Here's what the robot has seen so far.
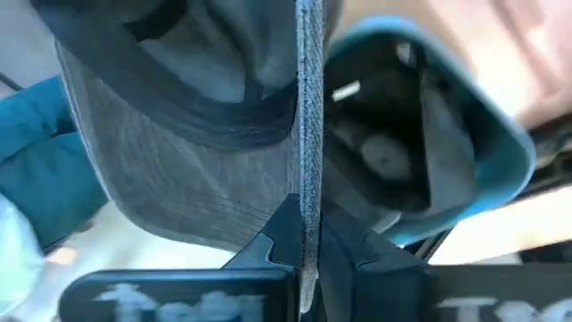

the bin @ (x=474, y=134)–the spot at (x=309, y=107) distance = 0.301 meters
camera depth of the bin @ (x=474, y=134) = 0.310 meters
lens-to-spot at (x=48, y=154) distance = 0.663 meters
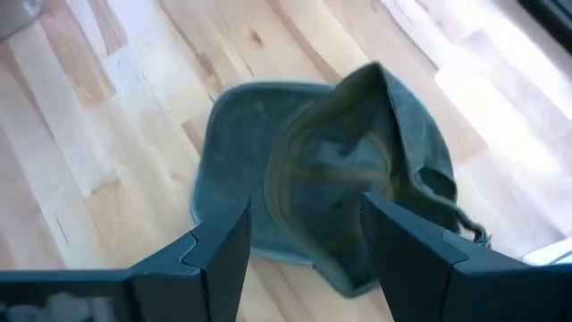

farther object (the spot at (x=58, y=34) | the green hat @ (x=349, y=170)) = The spot at (x=58, y=34)
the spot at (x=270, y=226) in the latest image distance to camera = 0.268 meters
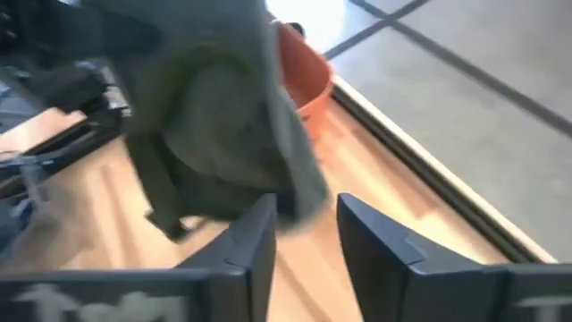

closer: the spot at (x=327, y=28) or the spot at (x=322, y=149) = The spot at (x=322, y=149)
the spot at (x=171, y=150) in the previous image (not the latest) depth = 0.321 meters
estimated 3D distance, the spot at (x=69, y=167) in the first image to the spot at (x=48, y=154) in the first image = 0.057 meters
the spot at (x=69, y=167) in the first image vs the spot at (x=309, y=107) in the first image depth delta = 0.584 meters
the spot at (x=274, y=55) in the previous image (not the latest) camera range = 0.339 meters
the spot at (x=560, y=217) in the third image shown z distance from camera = 1.236 meters
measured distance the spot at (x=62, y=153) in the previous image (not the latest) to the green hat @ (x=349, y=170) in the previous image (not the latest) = 0.317 meters
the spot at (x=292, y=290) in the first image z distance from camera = 0.036 meters
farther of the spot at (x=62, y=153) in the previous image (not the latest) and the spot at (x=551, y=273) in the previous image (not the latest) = The spot at (x=62, y=153) in the previous image (not the latest)
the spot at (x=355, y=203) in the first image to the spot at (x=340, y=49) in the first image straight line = 0.164 meters
